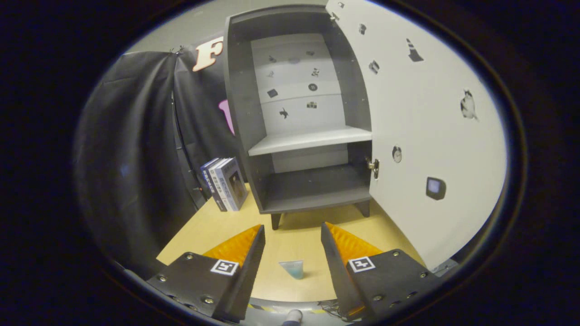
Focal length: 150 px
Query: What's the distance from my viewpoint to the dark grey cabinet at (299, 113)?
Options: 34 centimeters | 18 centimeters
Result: 18 centimeters
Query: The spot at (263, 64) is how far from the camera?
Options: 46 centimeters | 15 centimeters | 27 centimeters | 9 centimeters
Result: 15 centimeters
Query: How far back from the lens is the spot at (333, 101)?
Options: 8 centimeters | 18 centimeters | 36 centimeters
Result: 18 centimeters
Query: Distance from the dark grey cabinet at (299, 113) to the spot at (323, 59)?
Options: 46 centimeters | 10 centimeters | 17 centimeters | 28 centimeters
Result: 10 centimeters
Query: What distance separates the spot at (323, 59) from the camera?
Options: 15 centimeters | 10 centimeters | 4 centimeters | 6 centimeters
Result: 15 centimeters
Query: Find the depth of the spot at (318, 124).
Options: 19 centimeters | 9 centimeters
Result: 19 centimeters
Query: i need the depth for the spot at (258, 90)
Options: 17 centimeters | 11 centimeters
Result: 17 centimeters
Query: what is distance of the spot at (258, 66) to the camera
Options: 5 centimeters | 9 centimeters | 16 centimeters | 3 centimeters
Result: 16 centimeters
